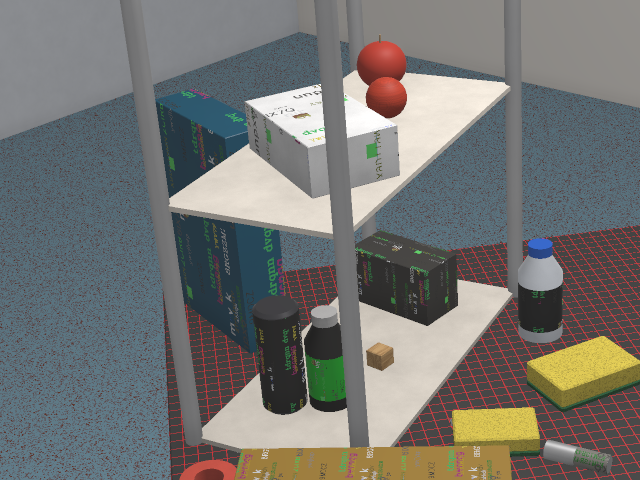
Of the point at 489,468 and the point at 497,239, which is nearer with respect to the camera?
the point at 489,468

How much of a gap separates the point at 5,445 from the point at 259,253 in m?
1.61

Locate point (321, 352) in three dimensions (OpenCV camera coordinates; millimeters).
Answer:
(2, 128, 1432)

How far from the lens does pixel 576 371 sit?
1457 millimetres

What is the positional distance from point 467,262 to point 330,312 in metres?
0.41

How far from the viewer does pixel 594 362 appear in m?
1.47

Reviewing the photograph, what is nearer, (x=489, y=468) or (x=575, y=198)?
(x=489, y=468)

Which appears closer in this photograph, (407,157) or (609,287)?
(407,157)

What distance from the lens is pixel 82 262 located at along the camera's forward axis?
149.65 inches

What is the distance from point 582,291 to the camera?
1.69 m

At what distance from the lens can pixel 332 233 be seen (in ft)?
4.01

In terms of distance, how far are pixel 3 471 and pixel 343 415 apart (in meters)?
1.63

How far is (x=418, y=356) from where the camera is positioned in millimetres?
1562

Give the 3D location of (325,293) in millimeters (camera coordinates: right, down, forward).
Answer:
(8, 74, 1740)

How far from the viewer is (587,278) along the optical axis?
1.72 m

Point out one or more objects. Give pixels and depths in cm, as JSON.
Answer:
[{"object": "box", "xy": [302, 144], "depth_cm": 128.5}, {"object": "block", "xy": [380, 356], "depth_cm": 152.8}]

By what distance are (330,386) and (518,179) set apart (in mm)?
381

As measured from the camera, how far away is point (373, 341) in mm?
1603
